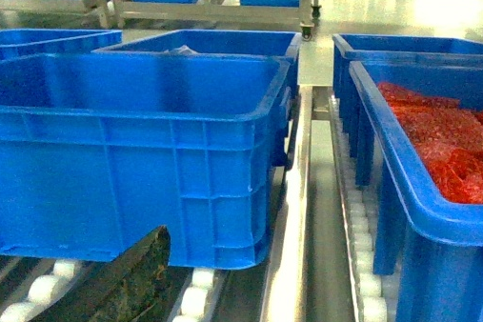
Horizontally, the blue crate at (108,147) is offset from the gripper to the left.
The lateral shift required before the jaws line up with the blue box at (452,321) is 0.088 metres to the right.
The forward distance from the fingertips along the tool axis to the blue crate at (108,147) is 0.212 metres.
In the pointing direction, the distance still to close between the jaws and the blue box at (452,321) is 0.074 metres.
